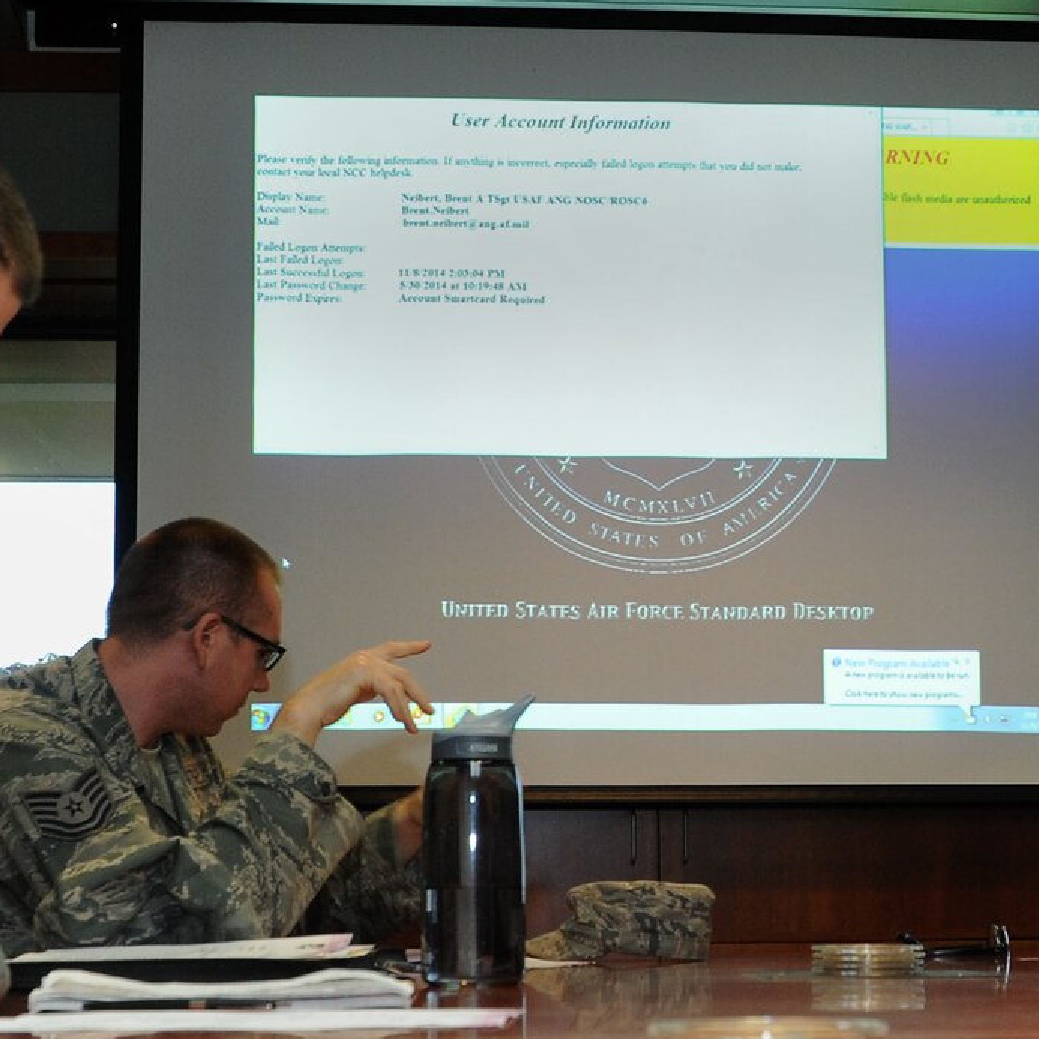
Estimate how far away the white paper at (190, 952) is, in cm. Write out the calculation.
Opposite edges: (14, 963), (371, 945)
Physical size ≈ 25.4 cm
Size in pixels = sqrt((371 - 14)^2 + (963 - 945)^2) = 357 px
Focal length ≈ 2040 px
Depth = focal length * physical size / size in pixels = 2040 * 25.4 / 357 = 145.1 cm
